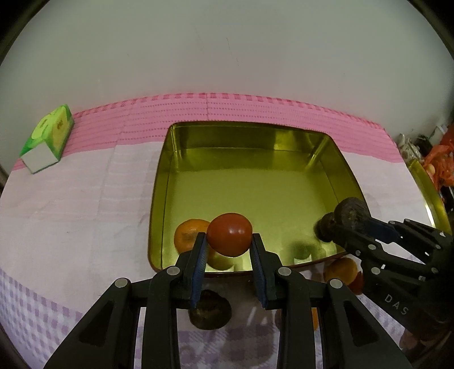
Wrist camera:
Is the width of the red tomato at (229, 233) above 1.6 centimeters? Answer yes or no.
yes
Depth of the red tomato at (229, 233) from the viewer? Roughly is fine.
11 centimeters
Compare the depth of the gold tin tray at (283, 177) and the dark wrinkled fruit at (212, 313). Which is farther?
the gold tin tray
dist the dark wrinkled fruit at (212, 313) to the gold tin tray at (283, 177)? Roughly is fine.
19 centimeters
